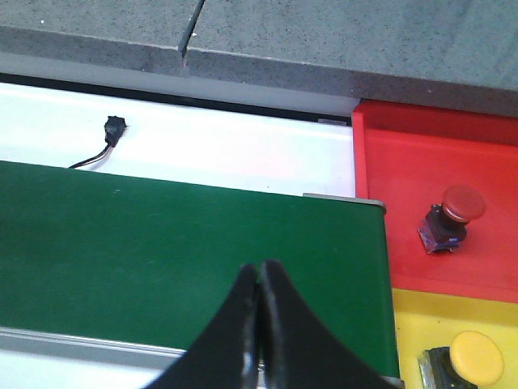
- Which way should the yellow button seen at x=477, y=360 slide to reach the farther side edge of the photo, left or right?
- left
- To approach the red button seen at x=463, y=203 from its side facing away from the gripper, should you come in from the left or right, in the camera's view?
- right
